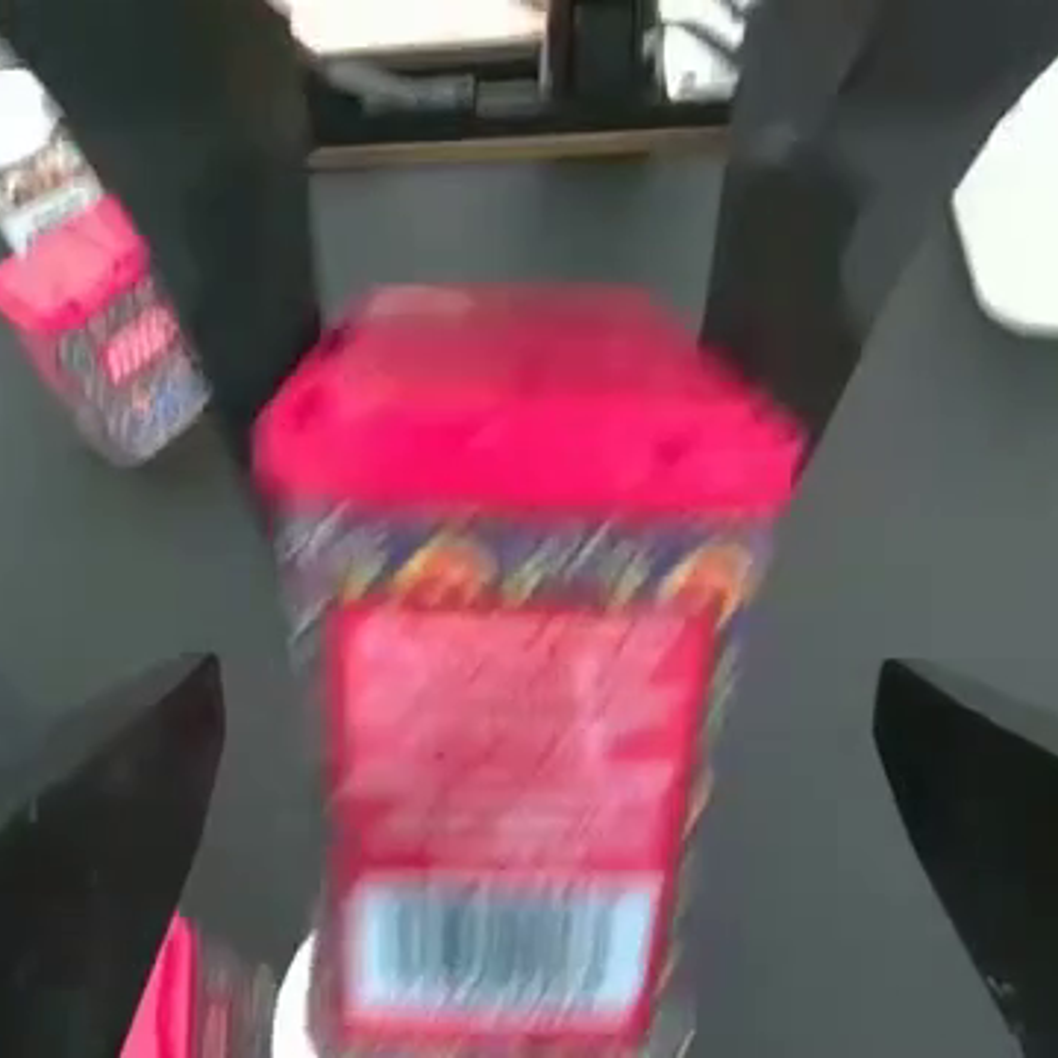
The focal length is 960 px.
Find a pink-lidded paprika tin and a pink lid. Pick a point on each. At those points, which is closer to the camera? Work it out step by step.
Pink-lidded paprika tin: at (86, 307), depth ≈ 34.6 cm
Pink lid: at (483, 398), depth ≈ 8.2 cm
Depths: 8.2 < 34.6
Closer: pink lid
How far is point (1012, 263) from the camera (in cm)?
38.8
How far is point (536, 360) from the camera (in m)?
0.092
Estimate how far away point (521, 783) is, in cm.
9.1
